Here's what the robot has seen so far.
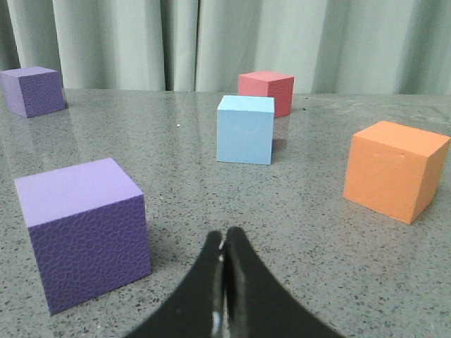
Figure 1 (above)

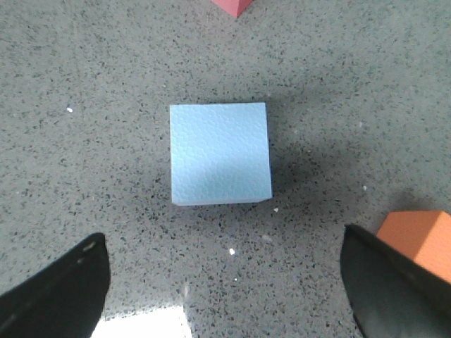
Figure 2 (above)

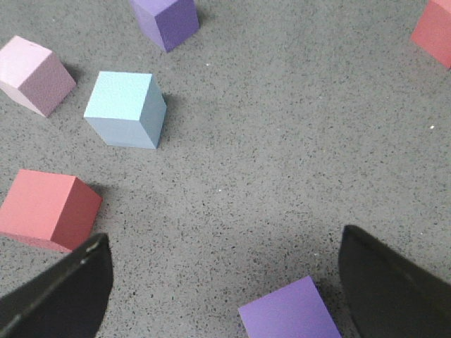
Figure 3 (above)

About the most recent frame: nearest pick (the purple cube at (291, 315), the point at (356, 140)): purple cube at (291, 315)
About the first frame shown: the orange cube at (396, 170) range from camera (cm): 27.7
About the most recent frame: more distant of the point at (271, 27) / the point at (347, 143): point at (271, 27)
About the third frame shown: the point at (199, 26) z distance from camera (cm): 48.4
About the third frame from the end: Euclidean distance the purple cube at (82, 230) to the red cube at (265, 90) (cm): 37.1
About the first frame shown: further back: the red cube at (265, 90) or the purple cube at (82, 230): red cube
